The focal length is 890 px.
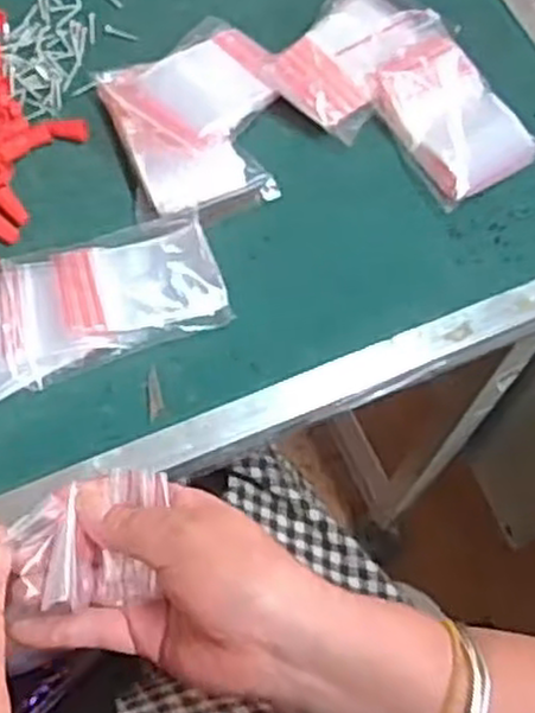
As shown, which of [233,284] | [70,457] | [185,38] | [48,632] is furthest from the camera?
[185,38]

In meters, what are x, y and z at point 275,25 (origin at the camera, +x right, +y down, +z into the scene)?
(0.005, -0.203, 0.547)

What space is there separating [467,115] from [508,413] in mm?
383

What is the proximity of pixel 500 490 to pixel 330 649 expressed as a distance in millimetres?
574

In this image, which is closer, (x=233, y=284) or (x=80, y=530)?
(x=80, y=530)

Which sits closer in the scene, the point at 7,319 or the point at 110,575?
the point at 110,575

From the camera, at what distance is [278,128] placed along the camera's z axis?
0.511 m

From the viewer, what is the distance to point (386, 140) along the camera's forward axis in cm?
51.1

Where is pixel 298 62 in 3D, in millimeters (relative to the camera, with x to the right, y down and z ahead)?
(17, -167, 508)

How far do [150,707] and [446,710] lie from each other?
14.1 centimetres

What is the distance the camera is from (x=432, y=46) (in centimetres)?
51.4

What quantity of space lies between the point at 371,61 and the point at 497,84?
90 millimetres

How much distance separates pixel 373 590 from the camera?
52.5 cm

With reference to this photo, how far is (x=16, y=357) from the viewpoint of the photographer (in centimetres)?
44.7

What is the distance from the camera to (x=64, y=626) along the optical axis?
1.190 ft

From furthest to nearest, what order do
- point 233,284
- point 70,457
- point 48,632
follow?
point 233,284, point 70,457, point 48,632

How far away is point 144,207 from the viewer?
1.589ft

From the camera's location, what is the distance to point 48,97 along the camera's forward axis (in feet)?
1.698

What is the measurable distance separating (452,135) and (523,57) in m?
0.095

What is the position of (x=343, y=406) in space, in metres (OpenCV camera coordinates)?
(0.039, 0.026, 0.457)

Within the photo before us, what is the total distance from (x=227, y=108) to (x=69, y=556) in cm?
26.4

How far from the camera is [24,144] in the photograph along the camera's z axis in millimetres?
495
